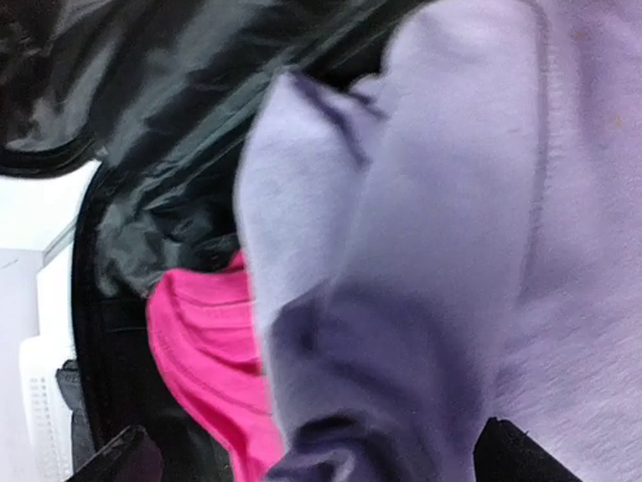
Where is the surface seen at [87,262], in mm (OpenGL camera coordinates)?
(-170, -16, -294)

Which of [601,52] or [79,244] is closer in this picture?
[601,52]

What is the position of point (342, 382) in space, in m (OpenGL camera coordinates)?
(0.006, -0.040, -0.122)

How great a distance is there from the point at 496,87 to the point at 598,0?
1.77 inches

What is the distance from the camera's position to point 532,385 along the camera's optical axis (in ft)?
0.372

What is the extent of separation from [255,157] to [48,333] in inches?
31.86

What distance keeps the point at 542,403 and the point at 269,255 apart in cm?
10.2

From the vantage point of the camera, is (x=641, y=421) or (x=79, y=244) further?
(x=79, y=244)

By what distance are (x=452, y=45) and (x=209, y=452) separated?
0.307m

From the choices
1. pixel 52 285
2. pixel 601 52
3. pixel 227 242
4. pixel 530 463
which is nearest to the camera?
pixel 530 463

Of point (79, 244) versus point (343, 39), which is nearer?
point (343, 39)

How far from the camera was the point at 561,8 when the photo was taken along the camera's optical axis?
10.6cm

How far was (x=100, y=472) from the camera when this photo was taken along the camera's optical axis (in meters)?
0.071

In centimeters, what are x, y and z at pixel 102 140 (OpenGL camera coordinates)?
(-12.9, 5.9, -23.7)

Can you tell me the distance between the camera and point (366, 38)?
158mm

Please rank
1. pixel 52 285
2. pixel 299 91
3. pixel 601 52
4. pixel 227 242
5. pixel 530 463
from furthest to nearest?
pixel 52 285 > pixel 227 242 > pixel 299 91 > pixel 601 52 > pixel 530 463

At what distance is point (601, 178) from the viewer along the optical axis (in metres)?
0.101

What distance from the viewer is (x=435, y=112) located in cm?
11.7

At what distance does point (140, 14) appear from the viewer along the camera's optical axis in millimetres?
206

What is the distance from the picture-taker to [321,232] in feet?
0.467

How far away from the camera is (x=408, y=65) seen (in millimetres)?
122

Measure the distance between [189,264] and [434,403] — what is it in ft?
0.719
